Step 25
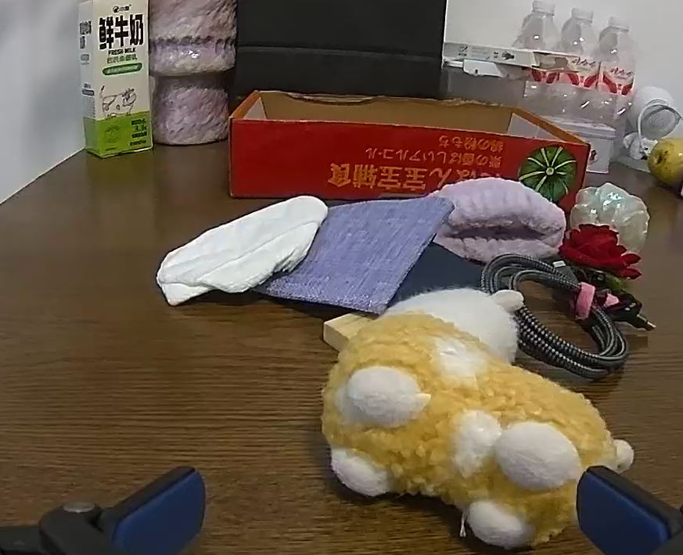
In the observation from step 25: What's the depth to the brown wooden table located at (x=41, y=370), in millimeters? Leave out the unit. 266
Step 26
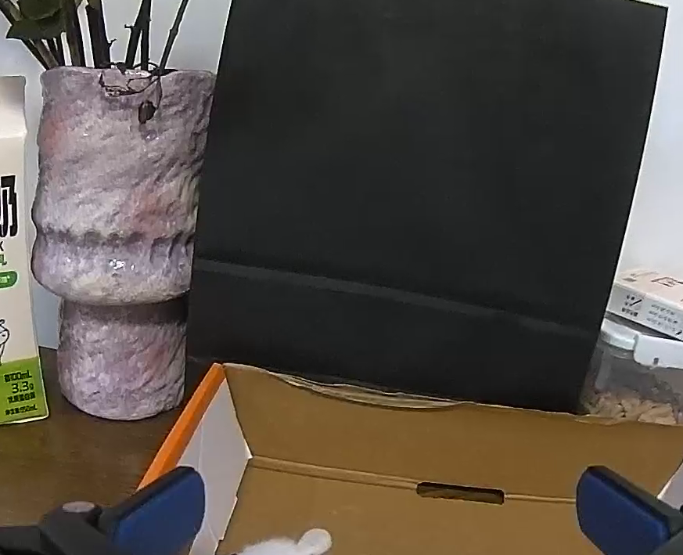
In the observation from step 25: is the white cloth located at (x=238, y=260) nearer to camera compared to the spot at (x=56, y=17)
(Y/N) Y
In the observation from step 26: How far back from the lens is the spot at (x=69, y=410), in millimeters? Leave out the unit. 393
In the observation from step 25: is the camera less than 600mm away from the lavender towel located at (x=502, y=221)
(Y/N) Y
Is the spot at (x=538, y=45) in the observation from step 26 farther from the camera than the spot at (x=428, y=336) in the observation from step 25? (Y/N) Y
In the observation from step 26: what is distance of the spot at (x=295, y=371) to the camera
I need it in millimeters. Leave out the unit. 363
